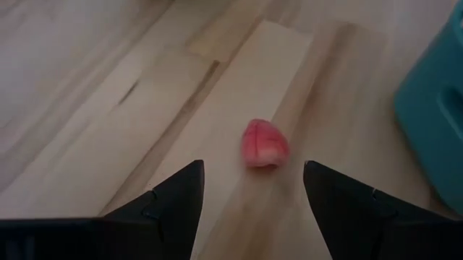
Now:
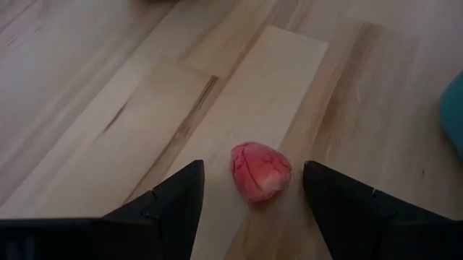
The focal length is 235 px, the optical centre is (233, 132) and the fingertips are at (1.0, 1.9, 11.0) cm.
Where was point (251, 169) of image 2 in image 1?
[258, 138]
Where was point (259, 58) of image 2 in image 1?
[255, 47]
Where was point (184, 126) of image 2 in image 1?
[190, 102]
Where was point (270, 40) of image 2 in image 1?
[265, 32]
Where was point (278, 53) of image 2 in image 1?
[271, 43]
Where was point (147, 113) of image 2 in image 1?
[156, 90]
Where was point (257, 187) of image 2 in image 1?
[256, 154]
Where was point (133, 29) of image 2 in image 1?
[137, 21]
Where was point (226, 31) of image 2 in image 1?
[226, 22]
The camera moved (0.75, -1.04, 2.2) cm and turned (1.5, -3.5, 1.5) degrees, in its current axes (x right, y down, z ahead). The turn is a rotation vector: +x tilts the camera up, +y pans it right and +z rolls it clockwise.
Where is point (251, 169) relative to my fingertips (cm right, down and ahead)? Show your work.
In image 1: (258, 138)
Lens distortion: small
With the camera's turn undone = (258, 138) rotated by (-1.5, 3.5, -1.5) degrees = (273, 143)
Disparity in y = 143 - 169 = -26 px
Pixels from centre = 143 - 132 = 11 px
Depth = (focal length * move down - pixels from centre * move ahead) / disparity = (235 * (-1.04) - 11 * 2.2) / (-26) = (-244.4 - 24.2) / (-26) = -268.6 / (-26) = 10.3 cm
Right of the camera = (x - centre x) * depth / focal length = (251 - 233) * 10.3 / 235 = 0.8 cm
Down from the camera = (y - centre y) * depth / focal length = (169 - 132) * 10.3 / 235 = 1.6 cm
Offset = (right, down, depth) - fingertips = (0.8, 1.6, 10.3) - (1.0, 1.9, 11.0) = (-0.2, -0.3, -0.7) cm
Would closing now pinch that exact spot? yes
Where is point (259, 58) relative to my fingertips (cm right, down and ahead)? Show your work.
In image 1: (255, 47)
Lens distortion: small
With the camera's turn undone = (255, 47) rotated by (-1.5, 3.5, -1.5) degrees = (267, 53)
Disparity in x = 267 - 259 = 8 px, too small to triangulate
Estimated depth ~ 14.0 cm
Right of the camera = (x - centre x) * depth / focal length = (259 - 233) * 14.0 / 235 = 1.5 cm
Down from the camera = (y - centre y) * depth / focal length = (58 - 132) * 14.0 / 235 = -4.4 cm
Offset = (right, down, depth) - fingertips = (1.5, -4.4, 14.0) - (1.0, 1.9, 11.0) = (0.5, -6.3, 3.0) cm
Would closing now pinch that exact spot? no
